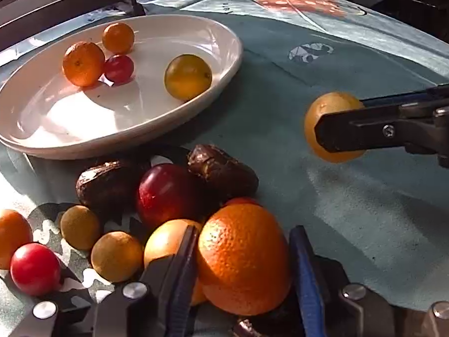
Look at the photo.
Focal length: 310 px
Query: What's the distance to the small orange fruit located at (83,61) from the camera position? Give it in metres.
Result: Maybe 0.259 m.
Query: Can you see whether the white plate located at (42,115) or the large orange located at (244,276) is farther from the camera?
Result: My answer is the white plate.
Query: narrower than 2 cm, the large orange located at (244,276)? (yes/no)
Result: no
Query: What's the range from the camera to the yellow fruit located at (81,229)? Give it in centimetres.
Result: Depth: 15.5 cm.
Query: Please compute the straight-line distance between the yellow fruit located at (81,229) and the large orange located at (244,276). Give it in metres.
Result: Approximately 0.110 m.
